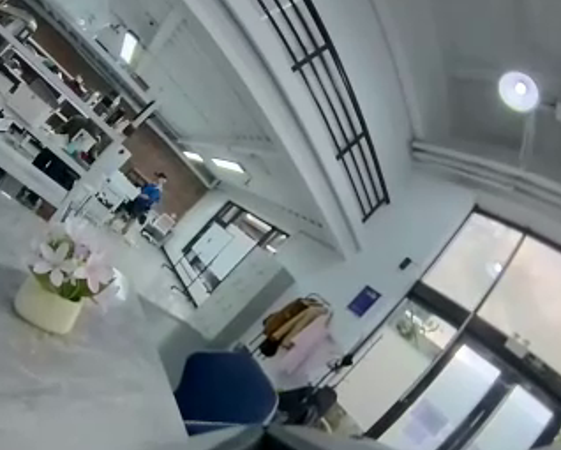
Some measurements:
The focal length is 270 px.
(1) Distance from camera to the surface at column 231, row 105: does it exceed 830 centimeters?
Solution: No
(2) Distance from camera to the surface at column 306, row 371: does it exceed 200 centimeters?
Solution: Yes
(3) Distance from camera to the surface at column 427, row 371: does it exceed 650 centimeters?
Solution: No
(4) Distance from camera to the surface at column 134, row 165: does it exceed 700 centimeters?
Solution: No
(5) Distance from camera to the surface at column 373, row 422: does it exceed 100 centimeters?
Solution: Yes
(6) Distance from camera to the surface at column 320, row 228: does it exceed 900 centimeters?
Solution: No
